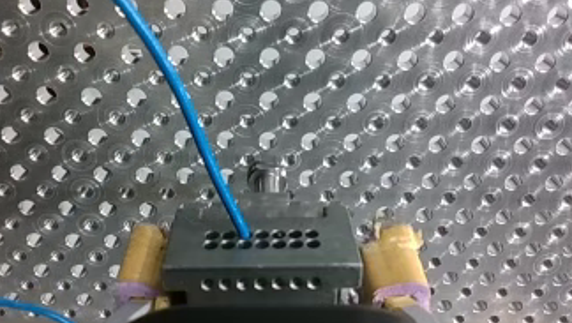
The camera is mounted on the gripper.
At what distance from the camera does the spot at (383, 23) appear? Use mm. 228
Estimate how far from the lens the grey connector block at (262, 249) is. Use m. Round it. 0.12
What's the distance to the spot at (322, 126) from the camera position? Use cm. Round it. 25
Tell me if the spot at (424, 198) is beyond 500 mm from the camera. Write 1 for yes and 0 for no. 0
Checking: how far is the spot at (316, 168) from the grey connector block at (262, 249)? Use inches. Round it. 5
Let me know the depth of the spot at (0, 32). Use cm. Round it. 22
